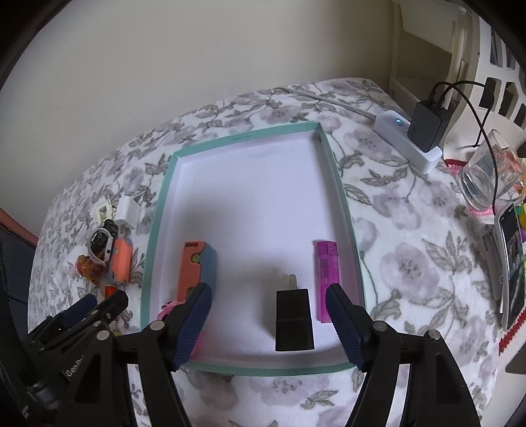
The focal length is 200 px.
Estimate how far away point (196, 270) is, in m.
0.20
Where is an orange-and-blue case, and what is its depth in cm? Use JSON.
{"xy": [197, 269], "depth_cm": 20.1}
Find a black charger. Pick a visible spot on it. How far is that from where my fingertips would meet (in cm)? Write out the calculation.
Where the fingertips would meet: pixel (268, 287), depth: about 12.9 cm
Black charger: pixel (294, 320), depth: about 14.5 cm
Ahead = object depth - fingertip depth = 14.5 - 12.9 = 1.6 cm
Right of the fingertips: about 2.1 cm
Down from the fingertips: about 3.3 cm
Straight-line distance = sqrt(ahead^2 + right^2 + down^2) = sqrt(1.6^2 + 2.1^2 + 3.3^2) = 4.2 cm
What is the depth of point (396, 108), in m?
0.28
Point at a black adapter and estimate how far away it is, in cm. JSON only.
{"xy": [424, 131], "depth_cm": 17.8}
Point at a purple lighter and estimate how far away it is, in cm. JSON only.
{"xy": [325, 279], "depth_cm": 18.3}
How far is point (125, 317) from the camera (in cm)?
21.8
